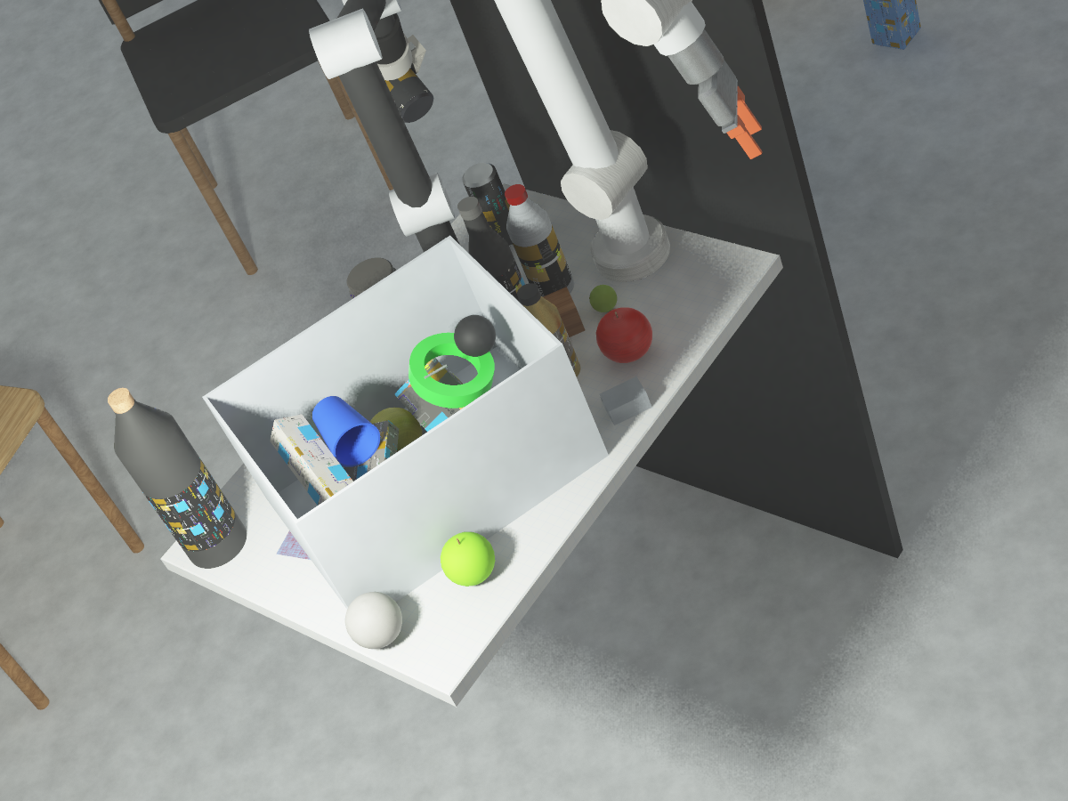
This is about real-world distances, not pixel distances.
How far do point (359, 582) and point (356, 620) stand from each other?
2.23 inches

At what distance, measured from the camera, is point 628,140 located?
8.621ft

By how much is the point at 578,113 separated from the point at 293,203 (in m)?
2.022

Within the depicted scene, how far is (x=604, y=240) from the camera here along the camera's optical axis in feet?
8.920

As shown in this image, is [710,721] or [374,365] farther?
[710,721]

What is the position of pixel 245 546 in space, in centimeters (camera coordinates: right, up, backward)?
(-40.0, -20.1, -260.0)

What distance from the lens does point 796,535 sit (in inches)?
132.24

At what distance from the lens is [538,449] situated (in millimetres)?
2436

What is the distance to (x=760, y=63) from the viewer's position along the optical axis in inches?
98.54

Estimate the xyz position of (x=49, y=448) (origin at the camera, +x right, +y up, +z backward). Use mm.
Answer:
(-1064, -105, -4127)

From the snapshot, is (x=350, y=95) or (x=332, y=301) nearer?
(x=350, y=95)

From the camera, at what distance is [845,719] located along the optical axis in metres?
3.076

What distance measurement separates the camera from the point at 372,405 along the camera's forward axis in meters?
2.651

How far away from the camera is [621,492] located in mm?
3548

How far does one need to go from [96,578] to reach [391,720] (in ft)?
2.656

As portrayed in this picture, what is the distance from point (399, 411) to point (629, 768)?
2.912 ft

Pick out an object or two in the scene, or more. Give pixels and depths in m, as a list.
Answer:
- bottle (536,243): 2.662 m

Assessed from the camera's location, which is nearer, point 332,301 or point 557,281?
point 557,281
